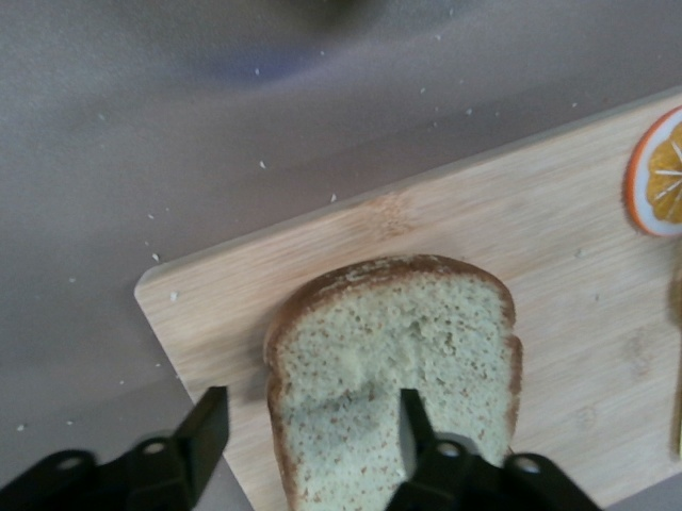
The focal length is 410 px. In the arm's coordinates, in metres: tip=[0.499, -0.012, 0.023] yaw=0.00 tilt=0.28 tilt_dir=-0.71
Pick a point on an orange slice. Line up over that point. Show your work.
Orange slice: at (661, 177)
Where the gripper would land: (316, 407)
Offset right in the image ≈ 0.155 m
Offset up in the image ≈ 0.085 m
Image right, in the arm's axes = (cos(yaw), sin(yaw)) = (cos(0.00), sin(0.00)) = (1.000, 0.000)
Image up, in the arm's axes = (-sin(yaw), cos(yaw)) = (0.000, 1.000)
Move = offset right * image right + offset up * image up = 0.155 * (1.000, 0.000) + 0.085 * (0.000, 1.000) = (0.155, 0.085) m
Goal = tip + move = (0.499, -0.012) + (0.155, 0.085) = (0.654, 0.073) m
Distance to move = sqrt(0.155^2 + 0.085^2) = 0.177 m
Lined up before moving (within 0.02 m)? 0.177 >= 0.02, so no
